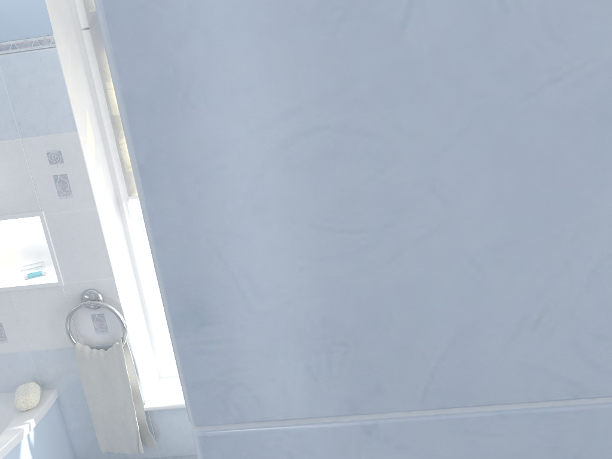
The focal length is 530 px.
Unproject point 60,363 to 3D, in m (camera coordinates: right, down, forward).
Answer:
(-1.19, 0.65, 2.57)

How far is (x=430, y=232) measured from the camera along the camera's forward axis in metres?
0.21

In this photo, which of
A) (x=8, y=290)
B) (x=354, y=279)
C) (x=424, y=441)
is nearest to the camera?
(x=354, y=279)

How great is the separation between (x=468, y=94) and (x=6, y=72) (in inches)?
94.9

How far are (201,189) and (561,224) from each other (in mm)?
142

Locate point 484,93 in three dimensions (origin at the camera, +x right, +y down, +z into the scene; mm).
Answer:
(66, -50, 194)

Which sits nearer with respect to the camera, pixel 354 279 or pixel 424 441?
pixel 354 279

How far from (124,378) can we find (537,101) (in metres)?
2.58

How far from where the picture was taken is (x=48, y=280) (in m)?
2.47

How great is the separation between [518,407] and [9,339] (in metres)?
2.80

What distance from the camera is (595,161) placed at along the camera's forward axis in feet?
0.66

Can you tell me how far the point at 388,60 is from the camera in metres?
0.19

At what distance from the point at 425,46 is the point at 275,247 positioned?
0.31 ft

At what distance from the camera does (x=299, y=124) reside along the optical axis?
7.9 inches

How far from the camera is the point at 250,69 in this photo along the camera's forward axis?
0.64ft

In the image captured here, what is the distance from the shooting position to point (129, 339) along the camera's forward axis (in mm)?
2507

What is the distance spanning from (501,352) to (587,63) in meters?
0.12

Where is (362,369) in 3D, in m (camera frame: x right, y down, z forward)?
(0.02, 0.06, 0.23)

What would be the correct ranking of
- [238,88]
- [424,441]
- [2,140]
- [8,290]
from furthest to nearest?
[8,290]
[2,140]
[424,441]
[238,88]

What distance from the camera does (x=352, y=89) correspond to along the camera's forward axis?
0.64ft

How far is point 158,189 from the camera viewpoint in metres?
0.21
